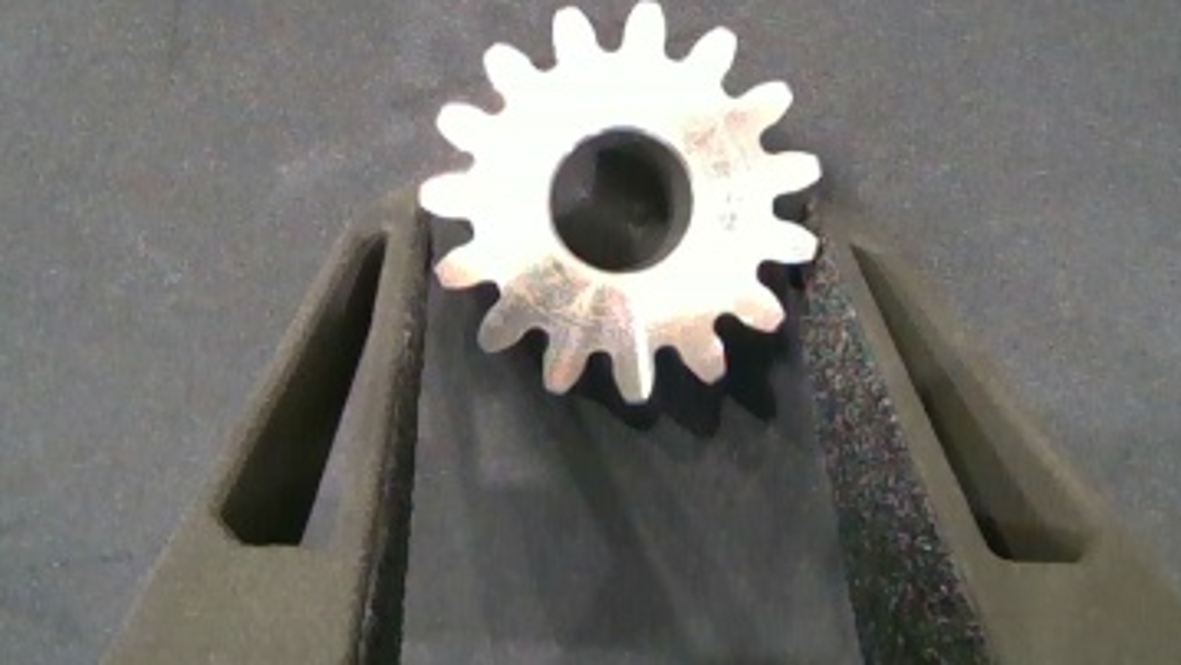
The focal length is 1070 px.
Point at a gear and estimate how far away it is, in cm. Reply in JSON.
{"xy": [626, 100], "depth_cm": 11.7}
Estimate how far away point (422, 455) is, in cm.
14.0
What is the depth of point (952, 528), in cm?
8.0
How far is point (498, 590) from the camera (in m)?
0.14
